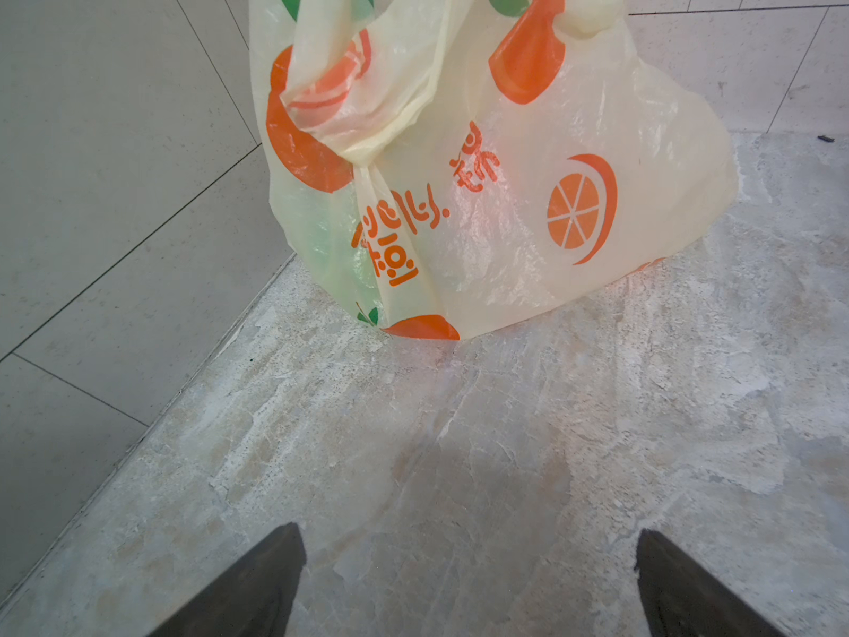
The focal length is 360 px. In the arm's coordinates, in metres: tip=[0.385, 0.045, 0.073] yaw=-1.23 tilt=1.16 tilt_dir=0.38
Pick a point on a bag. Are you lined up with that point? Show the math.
Bag: at (494, 164)
Where the gripper would land if it went straight down: (491, 569)
Offset right in the image: about 0.012 m
Offset up in the image: about 0.137 m
Image right, in the arm's axes = (cos(yaw), sin(yaw)) = (cos(-1.23), sin(-1.23)) = (0.334, -0.942)
Image up, in the arm's axes = (-sin(yaw), cos(yaw)) = (0.942, 0.334)
Move = offset right * image right + offset up * image up = 0.012 * (0.334, -0.942) + 0.137 * (0.942, 0.334) = (0.133, 0.034) m
Target = tip + move = (0.385, 0.045) + (0.133, 0.034) = (0.518, 0.079) m
Length of the move = sqrt(0.133^2 + 0.034^2) = 0.137 m
Lined up (within 0.02 m)? 0.137 >= 0.02, so no
